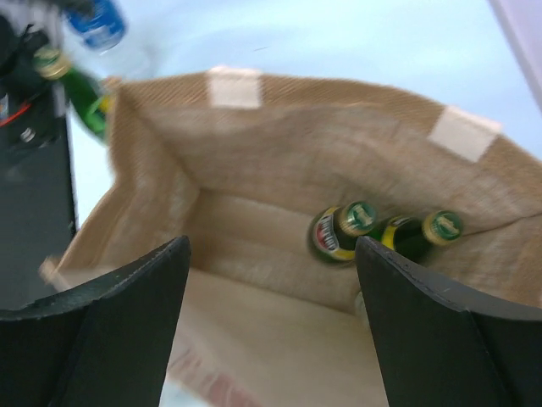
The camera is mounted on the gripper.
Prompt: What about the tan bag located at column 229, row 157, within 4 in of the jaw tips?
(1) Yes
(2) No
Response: 2

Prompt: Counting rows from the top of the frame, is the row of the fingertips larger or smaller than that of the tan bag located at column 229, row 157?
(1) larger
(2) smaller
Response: 1

